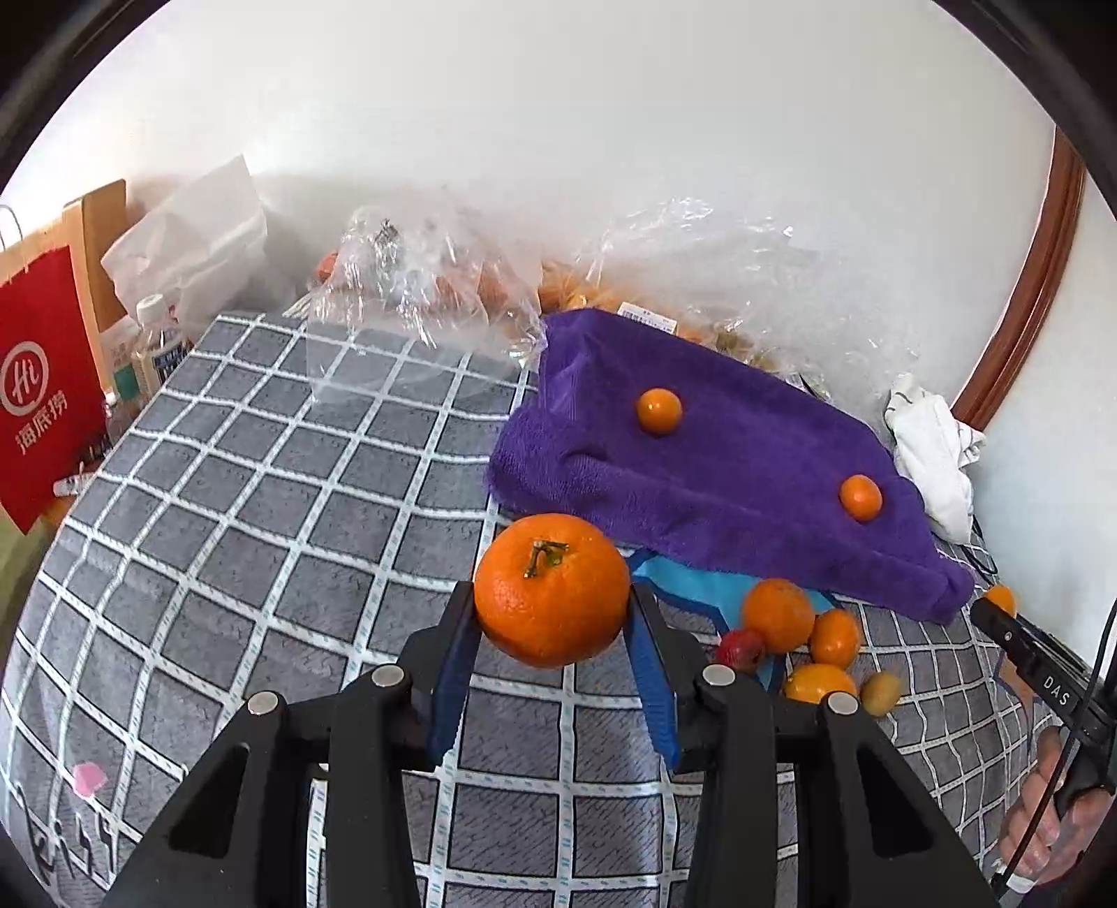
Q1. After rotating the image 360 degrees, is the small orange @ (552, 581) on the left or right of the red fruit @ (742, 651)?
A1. Left

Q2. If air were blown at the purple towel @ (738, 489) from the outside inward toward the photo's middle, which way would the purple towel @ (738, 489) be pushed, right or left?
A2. Left

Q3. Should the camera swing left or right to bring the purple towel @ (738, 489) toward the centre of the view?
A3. Right

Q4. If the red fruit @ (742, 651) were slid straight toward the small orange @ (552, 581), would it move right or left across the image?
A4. Left

